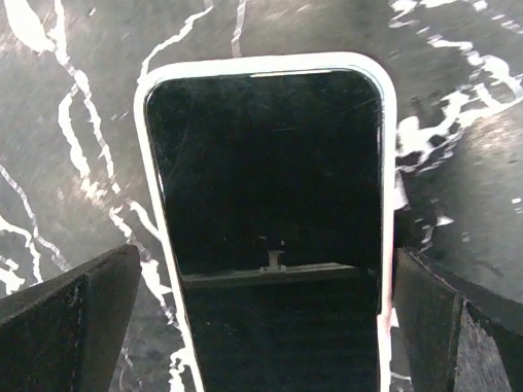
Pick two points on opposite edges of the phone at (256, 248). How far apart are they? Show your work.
Actual span: about 7.9 cm
Edge pixels: (164, 248), (391, 248)
Apparent span = 391 - 164 = 227 px
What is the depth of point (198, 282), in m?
0.16
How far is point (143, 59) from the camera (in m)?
0.14
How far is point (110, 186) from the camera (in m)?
0.16
